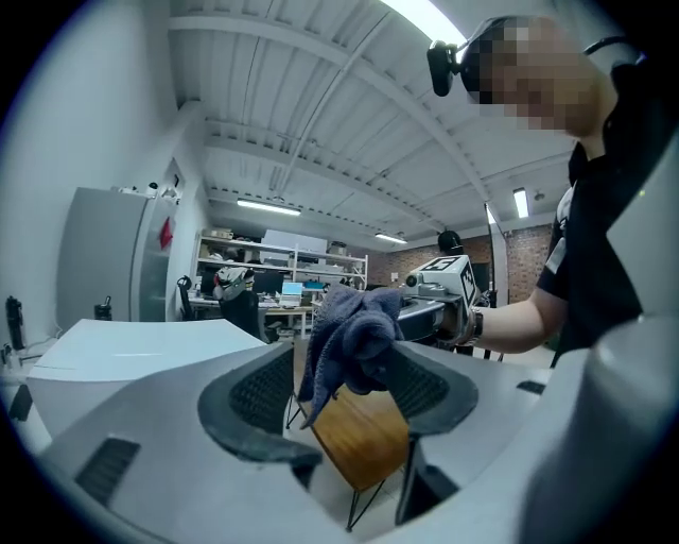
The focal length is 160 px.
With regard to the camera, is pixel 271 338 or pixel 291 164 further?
pixel 291 164

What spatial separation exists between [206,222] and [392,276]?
5374mm

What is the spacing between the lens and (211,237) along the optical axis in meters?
2.51

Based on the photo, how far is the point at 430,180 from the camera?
2.26m

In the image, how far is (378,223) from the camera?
14.242ft

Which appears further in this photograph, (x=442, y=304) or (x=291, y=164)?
(x=291, y=164)

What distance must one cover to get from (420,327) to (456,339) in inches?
2.84

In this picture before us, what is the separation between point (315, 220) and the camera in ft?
12.90

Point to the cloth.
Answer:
(349, 329)

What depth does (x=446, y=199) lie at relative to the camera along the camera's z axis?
8.806ft

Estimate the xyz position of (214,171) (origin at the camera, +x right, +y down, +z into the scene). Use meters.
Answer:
(-2.193, -1.646, 2.143)

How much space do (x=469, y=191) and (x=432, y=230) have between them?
6.472 feet

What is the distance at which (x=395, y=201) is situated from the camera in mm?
2970

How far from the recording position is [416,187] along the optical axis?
2.53 m

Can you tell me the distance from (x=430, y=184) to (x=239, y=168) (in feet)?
10.60

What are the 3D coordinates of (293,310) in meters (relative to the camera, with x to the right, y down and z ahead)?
(-0.716, 0.696, 2.354)

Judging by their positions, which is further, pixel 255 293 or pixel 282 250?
pixel 282 250

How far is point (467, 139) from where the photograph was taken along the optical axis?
52.32 inches
